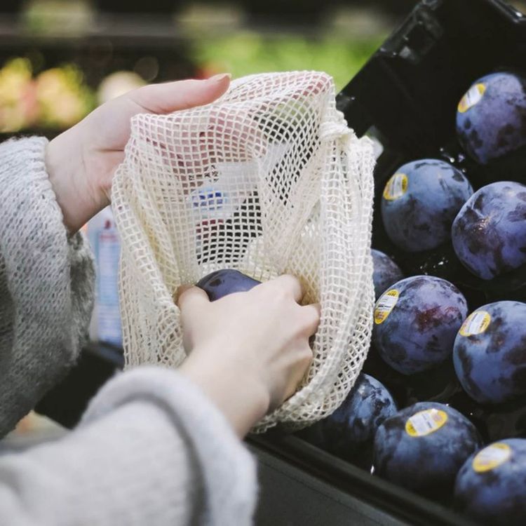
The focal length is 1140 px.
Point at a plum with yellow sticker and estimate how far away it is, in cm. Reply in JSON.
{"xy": [424, 447], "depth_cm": 65.1}
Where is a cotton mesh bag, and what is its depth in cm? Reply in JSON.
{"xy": [250, 223], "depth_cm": 76.9}
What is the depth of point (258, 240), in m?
0.768
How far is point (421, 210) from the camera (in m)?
0.769
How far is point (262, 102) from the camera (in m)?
0.751
